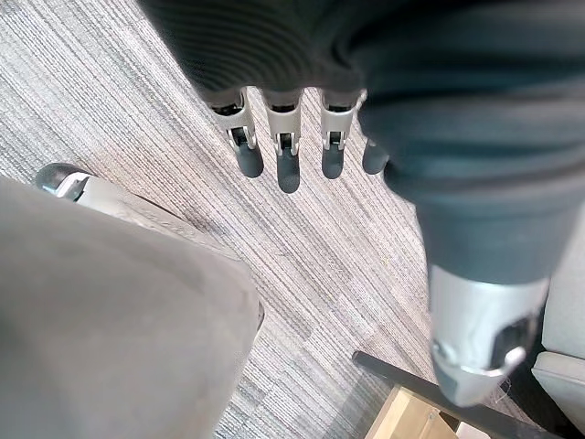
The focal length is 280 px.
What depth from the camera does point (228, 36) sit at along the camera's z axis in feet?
0.203

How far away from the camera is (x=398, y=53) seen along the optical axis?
48 mm

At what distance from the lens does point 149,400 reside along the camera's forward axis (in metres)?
0.117

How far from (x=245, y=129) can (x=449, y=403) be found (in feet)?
1.289

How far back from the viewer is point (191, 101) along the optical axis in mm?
421

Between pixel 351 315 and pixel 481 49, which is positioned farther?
pixel 351 315

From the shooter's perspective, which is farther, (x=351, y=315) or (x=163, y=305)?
(x=351, y=315)

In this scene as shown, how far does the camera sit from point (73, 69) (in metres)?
0.363

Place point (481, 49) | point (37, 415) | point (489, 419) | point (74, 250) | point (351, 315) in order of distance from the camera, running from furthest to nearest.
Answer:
1. point (351, 315)
2. point (489, 419)
3. point (74, 250)
4. point (37, 415)
5. point (481, 49)

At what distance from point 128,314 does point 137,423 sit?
0.043 metres

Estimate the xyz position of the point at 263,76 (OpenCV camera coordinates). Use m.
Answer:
(-0.010, -0.040, 0.075)

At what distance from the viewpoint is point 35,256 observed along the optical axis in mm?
100

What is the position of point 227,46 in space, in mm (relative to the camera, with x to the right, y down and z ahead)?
(-17, -42, 65)

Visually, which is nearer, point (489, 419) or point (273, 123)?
point (273, 123)

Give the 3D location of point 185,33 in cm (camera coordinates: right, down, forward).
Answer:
(-2.6, -4.3, 6.2)

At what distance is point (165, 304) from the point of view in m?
0.104

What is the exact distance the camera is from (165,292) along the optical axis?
107 mm

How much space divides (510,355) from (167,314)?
105 mm

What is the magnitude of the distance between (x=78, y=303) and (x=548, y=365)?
73.7cm

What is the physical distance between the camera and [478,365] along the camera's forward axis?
0.064 metres

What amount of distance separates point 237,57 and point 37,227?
4.21 inches

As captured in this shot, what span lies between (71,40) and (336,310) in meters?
0.563

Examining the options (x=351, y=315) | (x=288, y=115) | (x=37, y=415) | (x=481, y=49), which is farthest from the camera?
(x=351, y=315)
